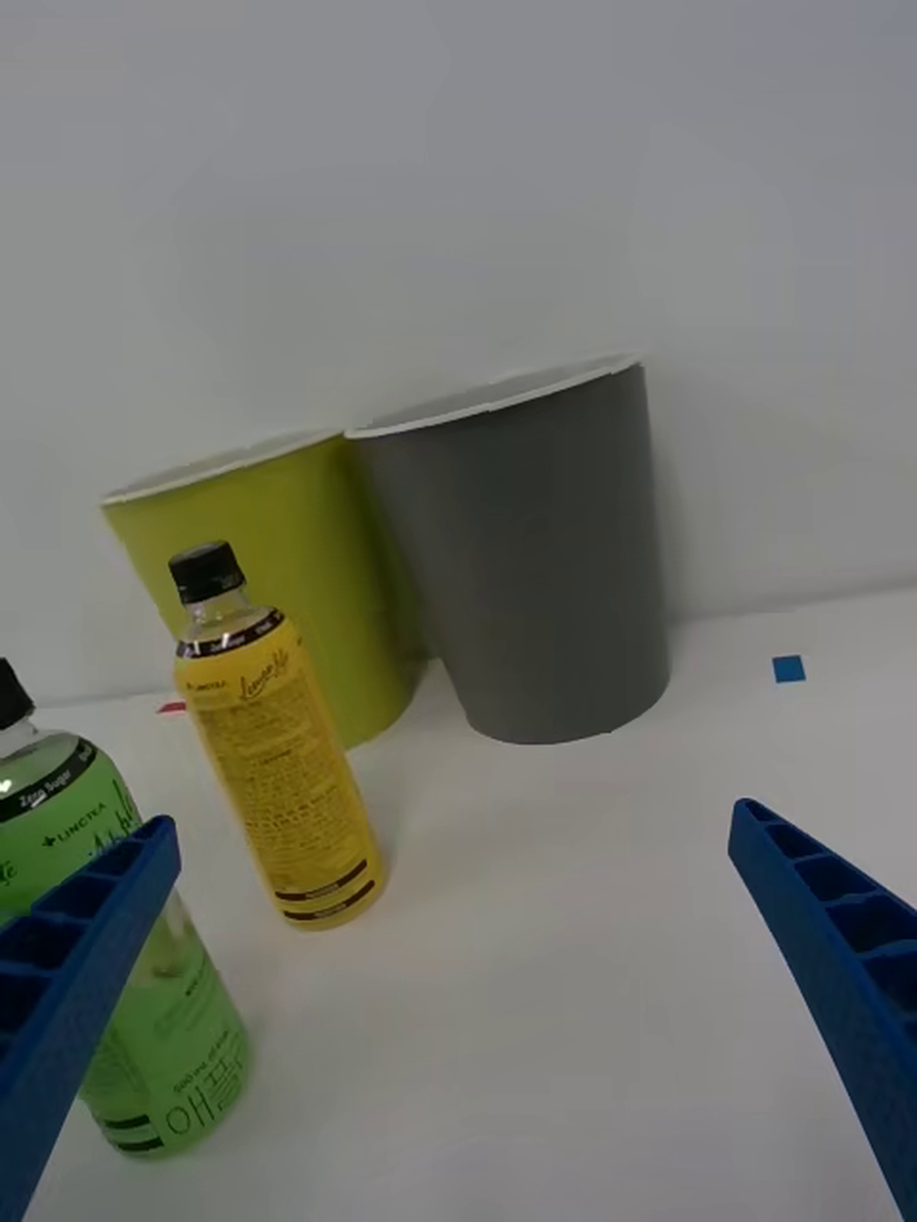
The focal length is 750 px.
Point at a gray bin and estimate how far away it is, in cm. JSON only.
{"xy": [533, 545], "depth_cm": 44.4}
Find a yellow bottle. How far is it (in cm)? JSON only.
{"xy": [253, 694], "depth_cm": 34.7}
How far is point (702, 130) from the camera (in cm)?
49.3
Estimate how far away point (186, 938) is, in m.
0.296
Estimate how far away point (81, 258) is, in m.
0.633
